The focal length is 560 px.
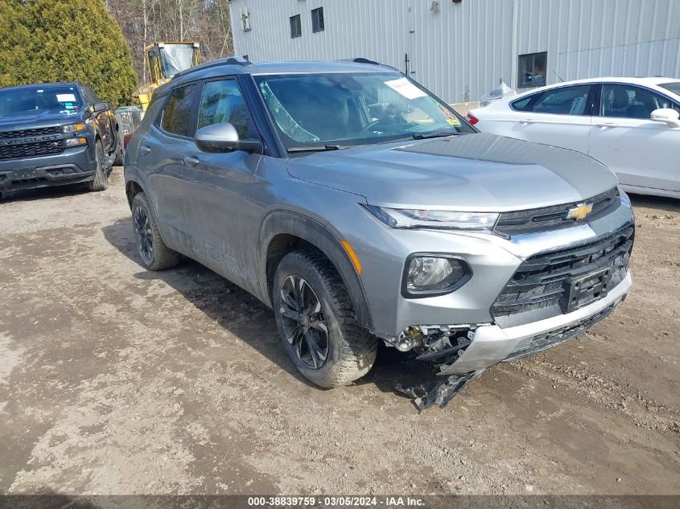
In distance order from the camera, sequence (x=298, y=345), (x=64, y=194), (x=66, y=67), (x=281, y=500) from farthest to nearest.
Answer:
(x=66, y=67)
(x=64, y=194)
(x=298, y=345)
(x=281, y=500)

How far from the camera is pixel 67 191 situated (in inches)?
428

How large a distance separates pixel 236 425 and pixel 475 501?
1.29 metres

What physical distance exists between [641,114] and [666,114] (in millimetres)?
438

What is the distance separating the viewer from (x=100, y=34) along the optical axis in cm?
2073

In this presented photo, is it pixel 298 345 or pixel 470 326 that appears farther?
pixel 298 345

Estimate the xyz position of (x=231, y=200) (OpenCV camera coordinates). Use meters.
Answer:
(-0.70, -0.35, 3.63)

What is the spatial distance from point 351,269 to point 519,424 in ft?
3.88

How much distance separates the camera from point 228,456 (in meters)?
2.76

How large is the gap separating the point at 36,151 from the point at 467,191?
8.94m

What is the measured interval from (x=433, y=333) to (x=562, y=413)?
93 cm

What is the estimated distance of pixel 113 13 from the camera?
122 feet

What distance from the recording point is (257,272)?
3547 mm

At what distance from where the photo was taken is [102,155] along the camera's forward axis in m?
10.9

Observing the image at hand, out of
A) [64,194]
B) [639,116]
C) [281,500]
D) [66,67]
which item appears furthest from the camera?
[66,67]

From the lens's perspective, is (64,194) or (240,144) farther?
(64,194)

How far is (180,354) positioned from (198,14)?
43.7 metres

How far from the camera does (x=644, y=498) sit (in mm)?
2344

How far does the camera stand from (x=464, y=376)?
279cm

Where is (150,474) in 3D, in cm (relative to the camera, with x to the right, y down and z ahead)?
(-90, 104, 267)

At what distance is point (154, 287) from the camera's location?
5.26 m

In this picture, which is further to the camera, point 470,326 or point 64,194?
point 64,194

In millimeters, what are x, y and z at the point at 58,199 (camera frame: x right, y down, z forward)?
(-5069, -999, 10164)
